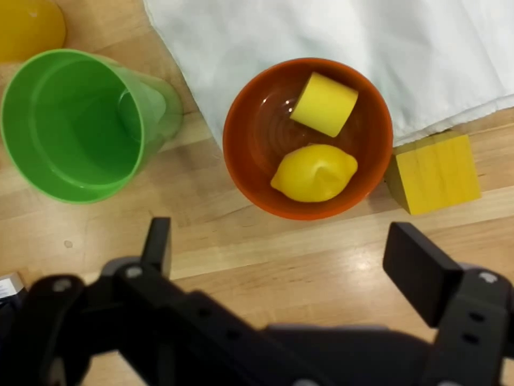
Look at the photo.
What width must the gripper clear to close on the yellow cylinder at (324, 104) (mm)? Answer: 37 millimeters
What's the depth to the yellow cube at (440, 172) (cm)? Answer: 29.1 centimeters
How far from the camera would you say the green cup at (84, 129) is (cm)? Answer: 30.5 centimeters
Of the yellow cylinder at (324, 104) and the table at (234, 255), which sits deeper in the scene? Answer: the table
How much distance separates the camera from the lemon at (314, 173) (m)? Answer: 0.285 meters
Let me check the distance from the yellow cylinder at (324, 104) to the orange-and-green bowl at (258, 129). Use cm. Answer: 6.6 centimeters
